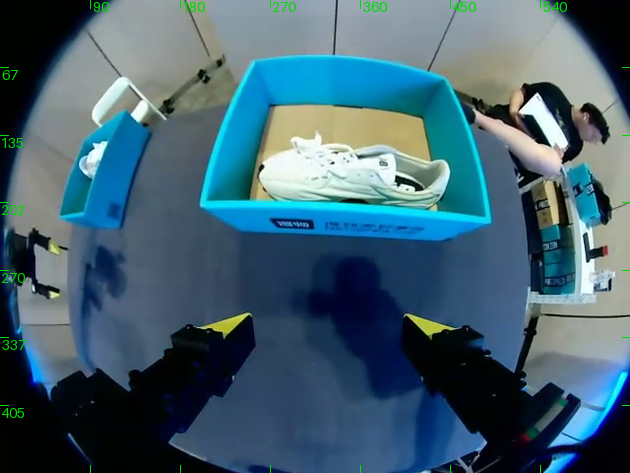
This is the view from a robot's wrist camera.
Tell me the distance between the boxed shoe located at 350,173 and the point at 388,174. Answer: 4.8 cm
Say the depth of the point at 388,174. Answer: 24.7 cm
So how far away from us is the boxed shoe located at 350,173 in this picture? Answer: 24.9 cm
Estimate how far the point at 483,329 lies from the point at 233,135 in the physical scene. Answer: 58.9 cm
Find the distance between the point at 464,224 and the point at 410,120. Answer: 30.1 cm
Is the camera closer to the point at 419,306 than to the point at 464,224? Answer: Nope
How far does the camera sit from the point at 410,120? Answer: 38.7 cm
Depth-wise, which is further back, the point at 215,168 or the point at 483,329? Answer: The point at 483,329
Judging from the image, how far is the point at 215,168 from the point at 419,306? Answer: 38.4 cm
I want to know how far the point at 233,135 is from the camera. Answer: 25.5 cm
